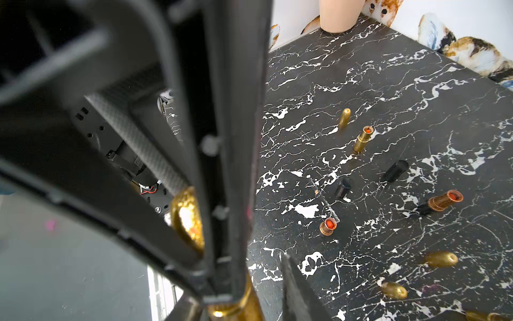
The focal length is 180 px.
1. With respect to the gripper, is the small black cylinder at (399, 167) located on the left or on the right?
right
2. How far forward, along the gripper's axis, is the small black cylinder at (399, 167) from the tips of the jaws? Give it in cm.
20.3
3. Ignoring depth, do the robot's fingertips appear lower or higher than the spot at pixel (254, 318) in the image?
higher
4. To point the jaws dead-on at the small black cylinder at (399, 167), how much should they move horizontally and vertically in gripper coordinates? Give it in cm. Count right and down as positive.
25.0, 5.3
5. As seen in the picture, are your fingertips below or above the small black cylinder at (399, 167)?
below
